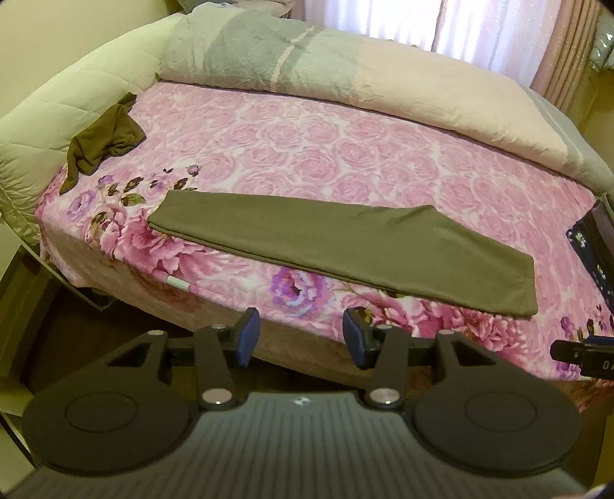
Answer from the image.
* **closest between point x=495, y=324 and point x=118, y=231:** point x=495, y=324
* **depth reading for point x=354, y=232:** 563 mm
* **point x=513, y=354 to point x=138, y=96 dist:** 1454 mm
